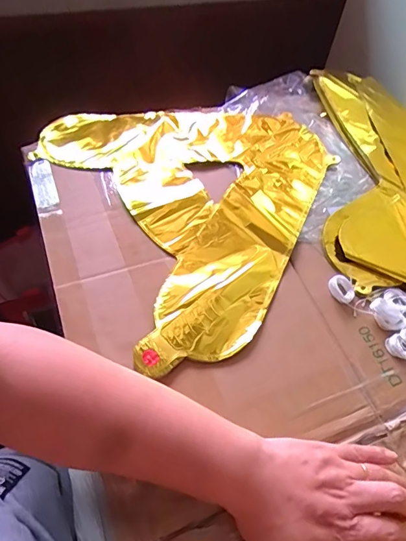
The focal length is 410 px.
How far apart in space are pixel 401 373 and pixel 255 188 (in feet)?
0.900

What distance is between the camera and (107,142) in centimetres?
58.8

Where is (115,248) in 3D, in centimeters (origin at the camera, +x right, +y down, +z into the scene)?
(-9.8, -2.5, 46.6)

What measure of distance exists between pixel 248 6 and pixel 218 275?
2.128ft

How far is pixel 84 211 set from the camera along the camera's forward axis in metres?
0.492

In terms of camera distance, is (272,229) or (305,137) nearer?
(272,229)

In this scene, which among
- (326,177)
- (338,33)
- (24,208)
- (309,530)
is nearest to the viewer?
(309,530)

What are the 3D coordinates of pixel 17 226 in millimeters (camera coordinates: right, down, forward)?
(-376, -89, 837)

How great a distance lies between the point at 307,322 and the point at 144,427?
21.2cm

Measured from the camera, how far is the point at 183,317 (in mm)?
416

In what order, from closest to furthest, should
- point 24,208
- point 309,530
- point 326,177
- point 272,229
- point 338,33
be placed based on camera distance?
point 309,530 < point 272,229 < point 326,177 < point 24,208 < point 338,33

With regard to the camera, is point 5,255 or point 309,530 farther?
point 5,255

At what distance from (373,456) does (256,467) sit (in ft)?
0.363

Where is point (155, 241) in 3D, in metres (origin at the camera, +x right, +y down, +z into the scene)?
(-0.054, -0.033, 0.469)

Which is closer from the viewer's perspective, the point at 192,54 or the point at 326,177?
the point at 326,177

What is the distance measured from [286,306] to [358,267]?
0.106m

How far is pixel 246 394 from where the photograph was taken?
0.384m

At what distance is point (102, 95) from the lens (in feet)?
2.889

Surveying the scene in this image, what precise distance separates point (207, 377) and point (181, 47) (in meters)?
0.680

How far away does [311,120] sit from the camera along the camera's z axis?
0.648m

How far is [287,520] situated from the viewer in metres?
0.295

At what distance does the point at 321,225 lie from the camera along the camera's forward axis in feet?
1.653

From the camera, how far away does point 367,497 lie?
0.310 meters
